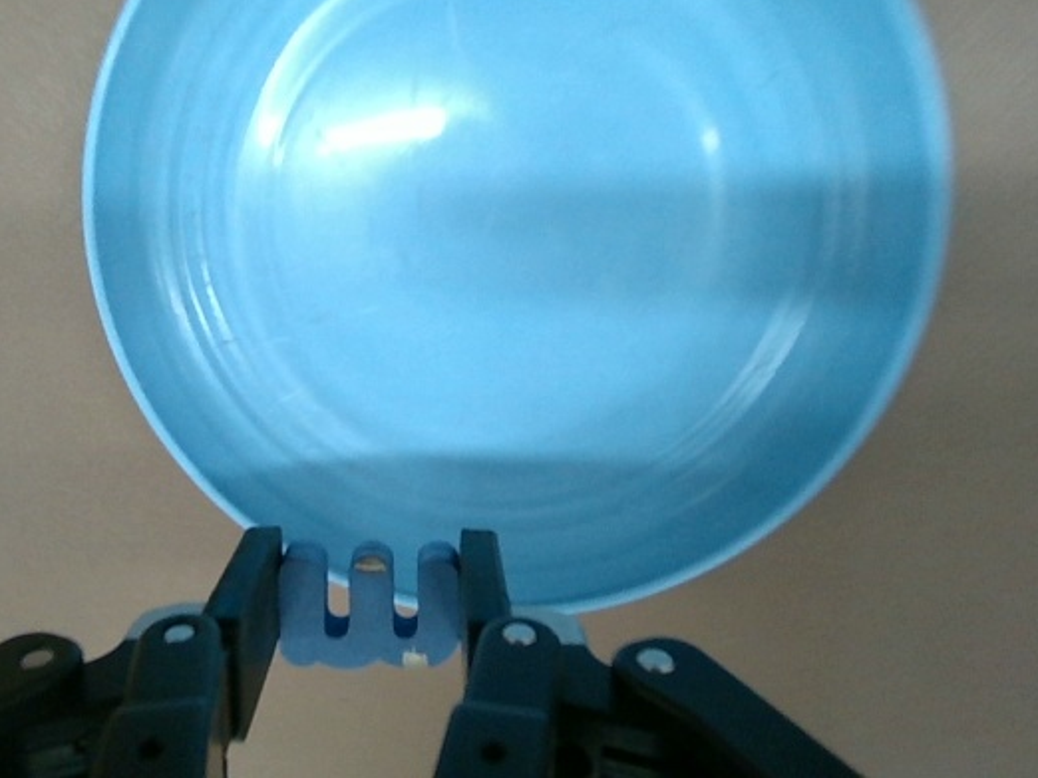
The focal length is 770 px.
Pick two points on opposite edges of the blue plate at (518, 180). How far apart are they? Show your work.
Real span ≈ 19.8 cm
Edges: (86, 215), (945, 215)
Span in pixels = 945 − 86 = 859 px
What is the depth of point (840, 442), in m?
0.178
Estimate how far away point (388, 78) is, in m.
0.197
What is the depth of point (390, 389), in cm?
21.2
